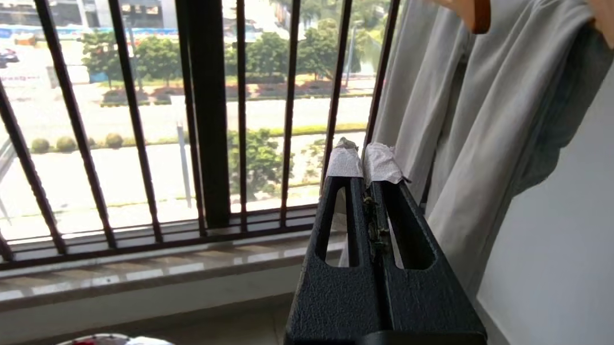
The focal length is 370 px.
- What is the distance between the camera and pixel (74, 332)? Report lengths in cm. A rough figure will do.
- About 121 centimetres
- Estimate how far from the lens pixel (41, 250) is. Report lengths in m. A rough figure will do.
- About 1.17 metres
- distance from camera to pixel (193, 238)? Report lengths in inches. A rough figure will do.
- About 48 inches
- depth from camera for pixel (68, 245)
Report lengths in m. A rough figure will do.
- About 1.18 metres
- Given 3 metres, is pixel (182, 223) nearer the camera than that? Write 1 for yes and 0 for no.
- 1
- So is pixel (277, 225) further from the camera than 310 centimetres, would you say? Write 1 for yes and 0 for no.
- 0
